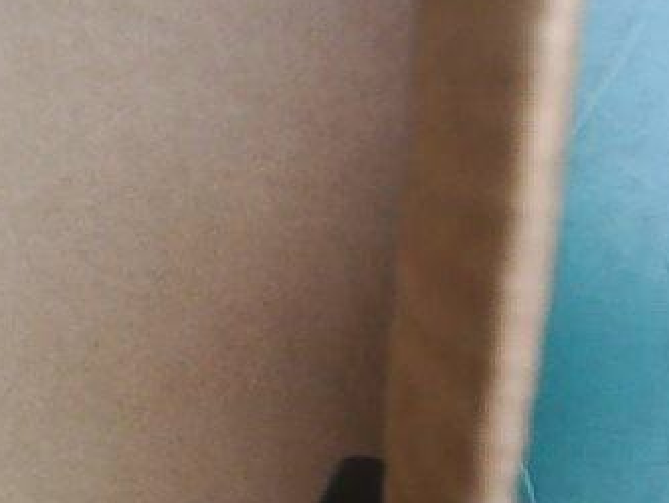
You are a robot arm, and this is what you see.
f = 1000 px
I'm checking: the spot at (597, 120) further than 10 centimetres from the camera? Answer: Yes
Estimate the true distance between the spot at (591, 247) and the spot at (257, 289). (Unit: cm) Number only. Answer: 5
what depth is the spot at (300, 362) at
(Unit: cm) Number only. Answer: 16
